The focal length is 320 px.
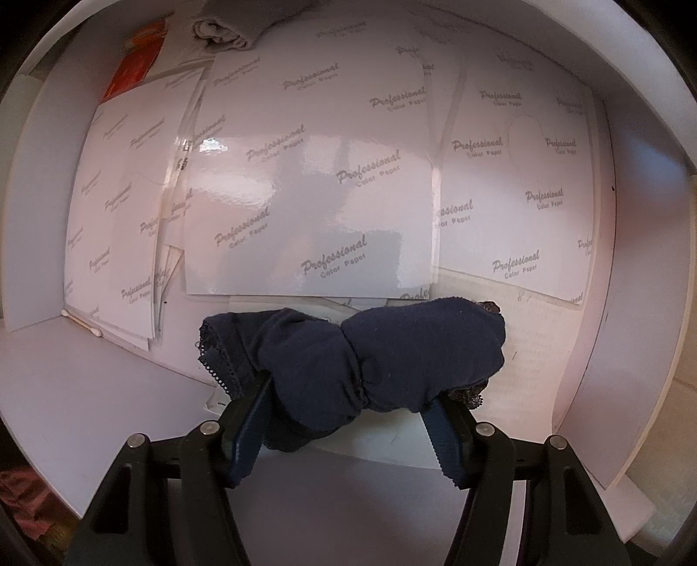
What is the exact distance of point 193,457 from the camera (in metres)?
0.058

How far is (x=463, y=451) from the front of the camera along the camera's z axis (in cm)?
6.7
